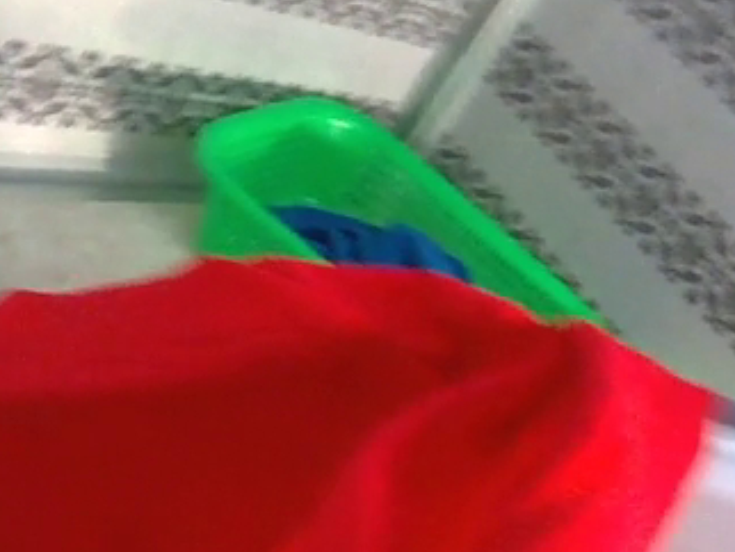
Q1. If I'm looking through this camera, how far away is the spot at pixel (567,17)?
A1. 0.854 meters

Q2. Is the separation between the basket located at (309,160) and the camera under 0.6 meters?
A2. no

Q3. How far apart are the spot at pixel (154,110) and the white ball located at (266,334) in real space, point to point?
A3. not in the image

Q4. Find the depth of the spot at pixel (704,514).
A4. 0.240 meters

